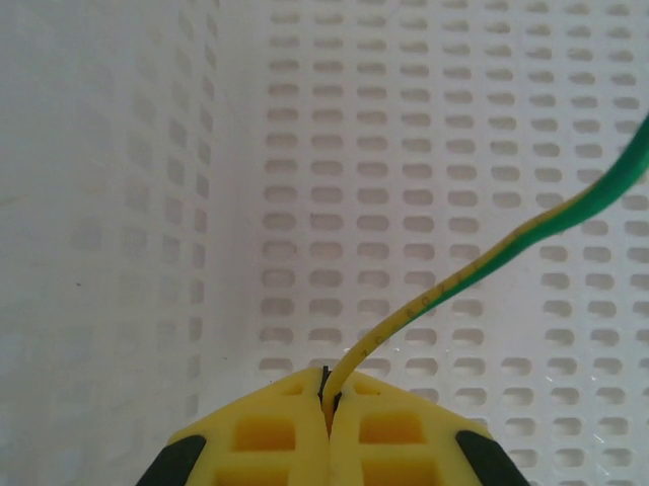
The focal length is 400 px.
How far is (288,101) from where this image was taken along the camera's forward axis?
138 mm

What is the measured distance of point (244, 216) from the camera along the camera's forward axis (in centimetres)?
12.9

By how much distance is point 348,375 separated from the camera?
85 mm

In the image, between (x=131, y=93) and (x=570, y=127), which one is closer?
(x=131, y=93)

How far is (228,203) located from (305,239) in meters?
0.028

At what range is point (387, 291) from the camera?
0.131 m

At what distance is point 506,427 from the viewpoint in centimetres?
12.8

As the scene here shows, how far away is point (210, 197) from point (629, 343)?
0.473ft

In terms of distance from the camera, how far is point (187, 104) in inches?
4.00

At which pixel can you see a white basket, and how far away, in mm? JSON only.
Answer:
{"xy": [152, 203], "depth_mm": 87}

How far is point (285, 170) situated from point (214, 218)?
0.106 ft

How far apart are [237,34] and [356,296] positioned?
0.310 feet

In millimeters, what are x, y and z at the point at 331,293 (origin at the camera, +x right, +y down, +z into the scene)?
(2, 17, 130)

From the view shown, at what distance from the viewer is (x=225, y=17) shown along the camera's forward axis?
0.406 ft

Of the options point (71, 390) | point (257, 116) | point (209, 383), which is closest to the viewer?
point (71, 390)

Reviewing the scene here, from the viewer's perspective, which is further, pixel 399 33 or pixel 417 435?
pixel 399 33

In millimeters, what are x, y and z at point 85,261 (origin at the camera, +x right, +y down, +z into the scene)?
(-41, 3, 67)

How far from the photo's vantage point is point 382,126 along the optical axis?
0.139 m
